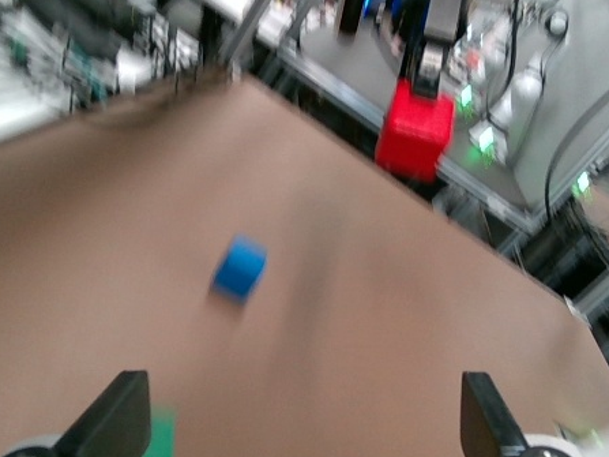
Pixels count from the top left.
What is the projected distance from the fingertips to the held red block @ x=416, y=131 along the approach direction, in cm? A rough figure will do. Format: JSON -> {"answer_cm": 19}
